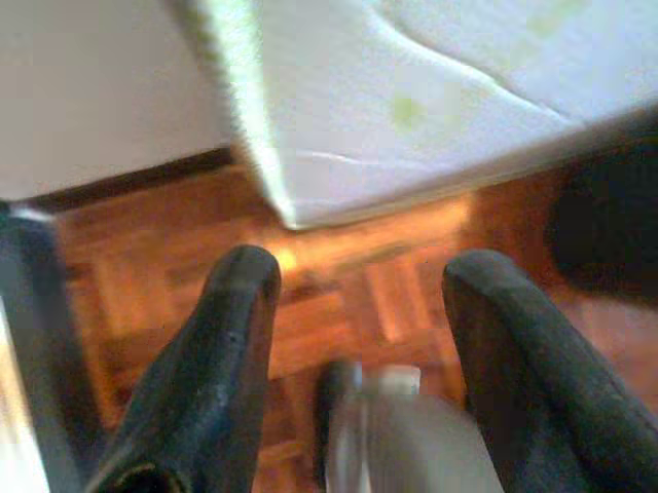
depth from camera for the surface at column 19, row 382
525mm
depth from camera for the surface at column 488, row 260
92mm
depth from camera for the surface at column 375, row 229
661mm
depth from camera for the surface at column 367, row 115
199mm
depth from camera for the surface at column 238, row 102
160mm
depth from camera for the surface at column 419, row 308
661mm
